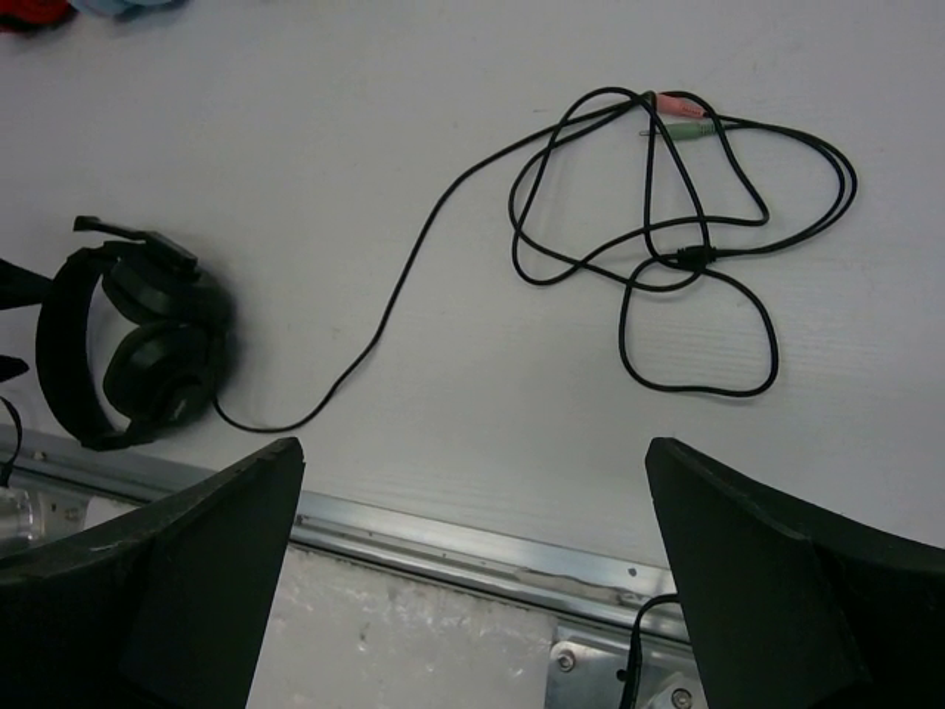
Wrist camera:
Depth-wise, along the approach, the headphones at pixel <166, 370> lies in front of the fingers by 18.2 cm.
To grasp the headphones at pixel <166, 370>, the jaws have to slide left.
